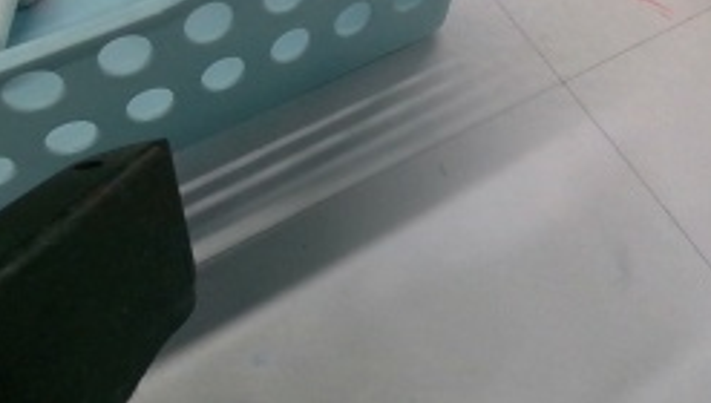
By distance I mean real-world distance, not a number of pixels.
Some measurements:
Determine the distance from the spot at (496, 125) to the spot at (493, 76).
1.5 cm
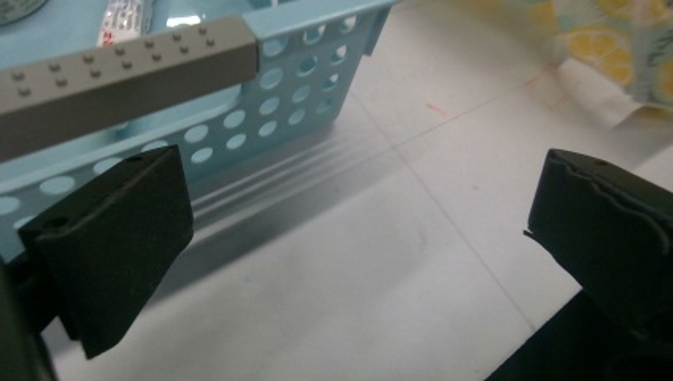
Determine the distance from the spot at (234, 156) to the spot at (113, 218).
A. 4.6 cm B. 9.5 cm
B
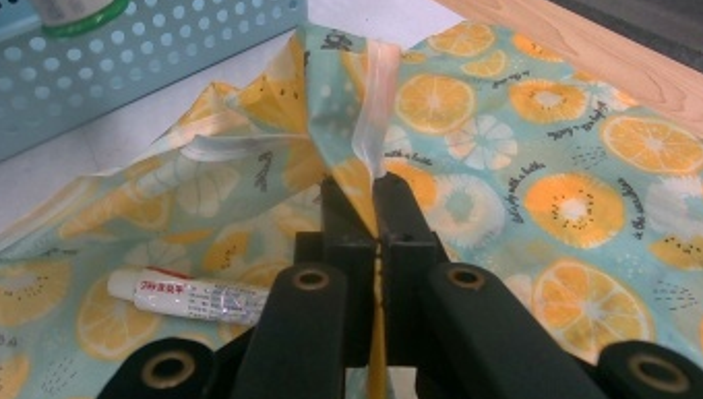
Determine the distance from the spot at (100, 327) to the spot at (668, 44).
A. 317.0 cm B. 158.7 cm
B
